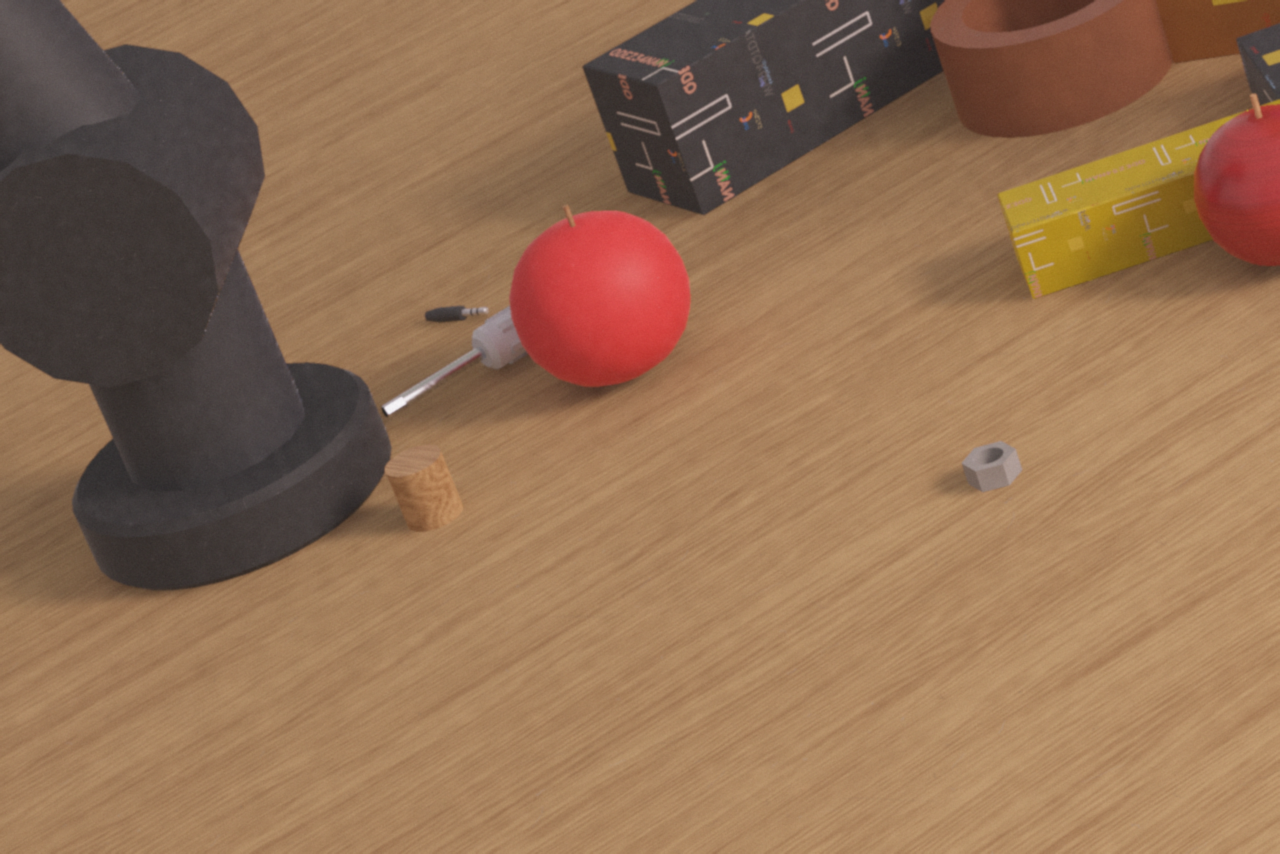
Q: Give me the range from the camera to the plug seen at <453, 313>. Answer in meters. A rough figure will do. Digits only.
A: 1.8
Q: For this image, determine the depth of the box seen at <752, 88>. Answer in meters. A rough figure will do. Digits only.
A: 1.8
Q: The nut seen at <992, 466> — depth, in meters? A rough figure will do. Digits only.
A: 1.4
